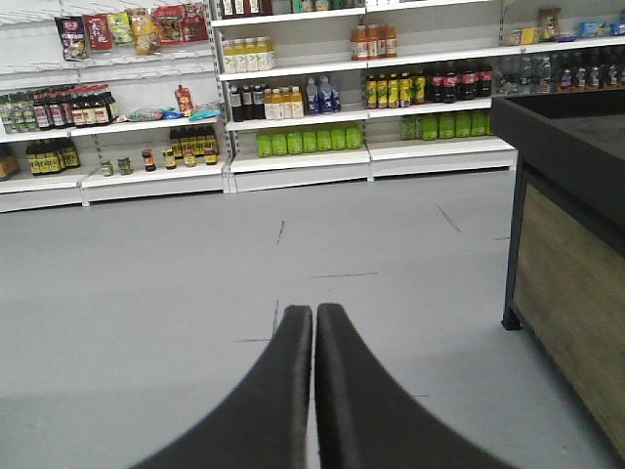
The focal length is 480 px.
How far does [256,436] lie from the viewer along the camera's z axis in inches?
2.57

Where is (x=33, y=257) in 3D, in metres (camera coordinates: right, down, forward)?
(-1.387, 0.187, 2.454)

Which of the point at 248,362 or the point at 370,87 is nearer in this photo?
the point at 248,362

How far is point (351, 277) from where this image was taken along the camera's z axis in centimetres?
200.0

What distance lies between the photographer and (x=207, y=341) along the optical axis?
5.503 feet

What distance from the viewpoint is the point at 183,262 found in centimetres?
225.4

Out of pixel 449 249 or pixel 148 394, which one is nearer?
pixel 148 394

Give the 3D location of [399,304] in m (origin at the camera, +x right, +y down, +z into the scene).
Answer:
(0.331, 0.312, 1.791)

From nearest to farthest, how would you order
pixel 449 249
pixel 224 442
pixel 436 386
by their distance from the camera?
pixel 224 442, pixel 436 386, pixel 449 249

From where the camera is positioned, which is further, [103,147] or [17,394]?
[103,147]

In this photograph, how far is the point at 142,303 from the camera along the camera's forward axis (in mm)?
1954

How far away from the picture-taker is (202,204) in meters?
2.943

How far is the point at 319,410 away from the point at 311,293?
182.0 centimetres

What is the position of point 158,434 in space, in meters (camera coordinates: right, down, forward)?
(-0.408, 0.577, 1.317)

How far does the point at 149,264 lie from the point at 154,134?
1375mm

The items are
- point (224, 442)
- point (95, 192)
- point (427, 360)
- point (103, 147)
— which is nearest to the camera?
point (224, 442)

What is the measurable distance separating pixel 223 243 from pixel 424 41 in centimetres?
187.7

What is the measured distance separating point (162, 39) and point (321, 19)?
101.7 cm

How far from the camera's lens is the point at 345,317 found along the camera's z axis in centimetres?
10.7

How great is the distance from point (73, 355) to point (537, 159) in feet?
5.143

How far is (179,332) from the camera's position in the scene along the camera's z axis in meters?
1.740

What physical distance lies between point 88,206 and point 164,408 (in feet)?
6.780

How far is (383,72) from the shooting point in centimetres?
311.7
